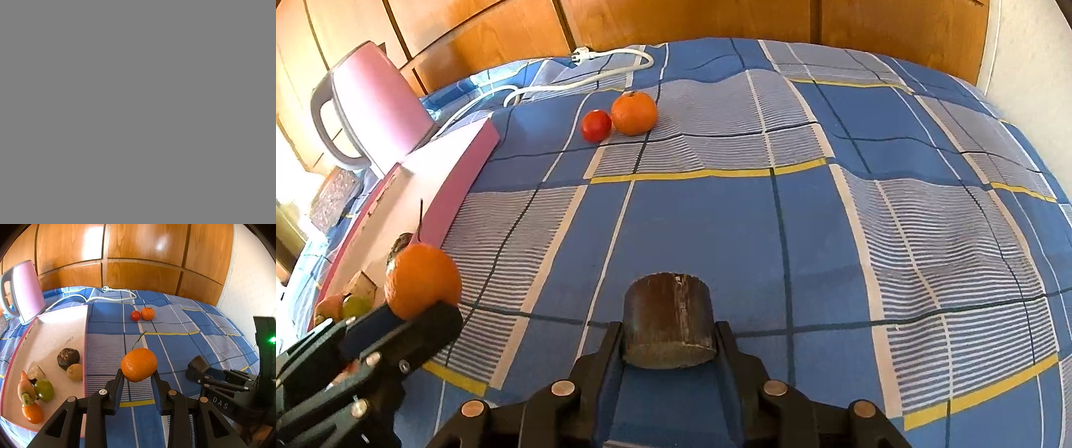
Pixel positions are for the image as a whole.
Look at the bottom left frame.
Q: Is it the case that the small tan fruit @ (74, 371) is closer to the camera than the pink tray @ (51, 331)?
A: Yes.
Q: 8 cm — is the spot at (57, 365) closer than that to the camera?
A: No.
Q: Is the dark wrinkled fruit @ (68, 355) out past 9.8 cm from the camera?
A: Yes.
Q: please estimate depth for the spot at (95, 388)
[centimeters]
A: 13.4 cm.
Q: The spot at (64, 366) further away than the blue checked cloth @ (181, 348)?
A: No.
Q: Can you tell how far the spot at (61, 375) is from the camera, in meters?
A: 0.134 m.
